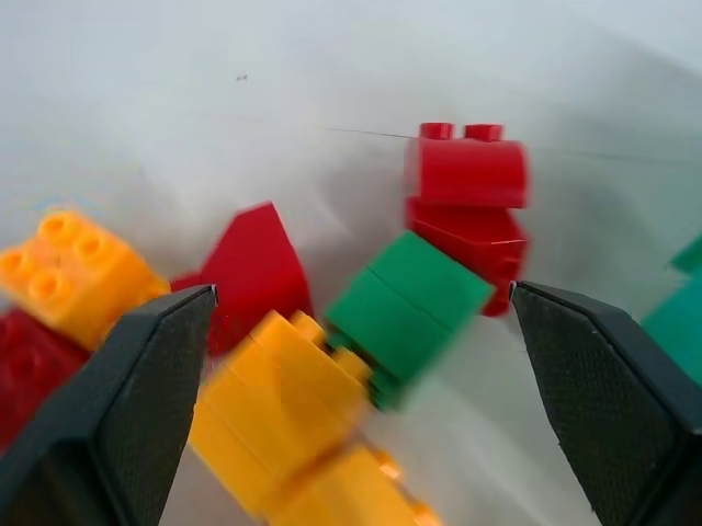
Query: What distance is there between the green block near x=407, y=301 and the spot at x=581, y=402? A rough figure will do.
Result: 0.05 m.
Query: Estimate depth: the green block near x=407, y=301. A rough figure will do.
Result: 0.11 m.
Query: What depth does the camera see the spot at x=321, y=447 at? A rough figure will do.
Result: 0.10 m.
Query: Kindly provide the distance between the spot at x=195, y=209 and the spot at x=375, y=324. A rough figure will do.
Result: 0.09 m.
Query: Find the real distance, not the image one, between the spot at x=321, y=447 and the spot at x=575, y=429. A rough figure will do.
Result: 0.05 m.
